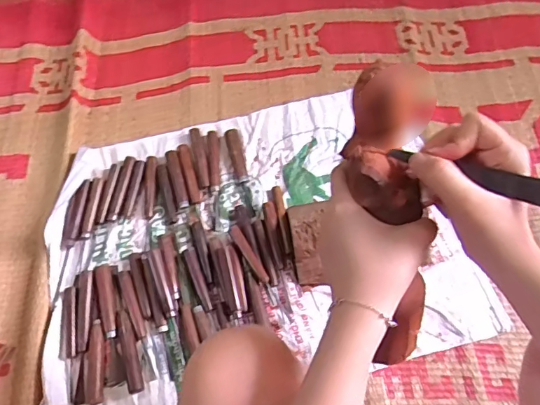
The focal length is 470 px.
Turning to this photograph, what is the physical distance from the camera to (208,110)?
0.858 m

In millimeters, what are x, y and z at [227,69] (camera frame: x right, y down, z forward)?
(-81, -254, 893)

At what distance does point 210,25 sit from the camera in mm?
939

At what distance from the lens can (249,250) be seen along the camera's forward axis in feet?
2.396

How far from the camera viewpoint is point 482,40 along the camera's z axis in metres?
0.863

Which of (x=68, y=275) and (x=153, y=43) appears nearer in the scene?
(x=68, y=275)

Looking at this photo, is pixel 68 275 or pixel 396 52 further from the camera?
pixel 396 52

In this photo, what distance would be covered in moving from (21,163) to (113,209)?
210 millimetres

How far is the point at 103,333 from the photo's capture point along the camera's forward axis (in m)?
0.704

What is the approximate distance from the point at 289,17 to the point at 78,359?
2.349 ft

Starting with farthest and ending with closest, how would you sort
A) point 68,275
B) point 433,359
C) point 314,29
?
point 314,29 > point 68,275 > point 433,359

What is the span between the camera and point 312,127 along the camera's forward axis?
2.689 feet

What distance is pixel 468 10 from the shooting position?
2.892 feet

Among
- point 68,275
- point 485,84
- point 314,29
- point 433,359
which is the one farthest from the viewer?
point 314,29

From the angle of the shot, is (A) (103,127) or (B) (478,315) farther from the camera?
(A) (103,127)

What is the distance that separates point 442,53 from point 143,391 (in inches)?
30.61

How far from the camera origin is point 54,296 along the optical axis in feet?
2.388

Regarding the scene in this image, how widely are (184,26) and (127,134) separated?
0.260 m

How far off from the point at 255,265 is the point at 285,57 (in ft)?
1.370

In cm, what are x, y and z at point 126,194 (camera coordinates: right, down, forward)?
(-24.1, -1.4, 79.1)

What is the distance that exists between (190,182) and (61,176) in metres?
0.218

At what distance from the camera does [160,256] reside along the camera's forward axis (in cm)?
71.9

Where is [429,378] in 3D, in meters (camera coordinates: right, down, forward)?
(0.229, 0.253, 0.663)
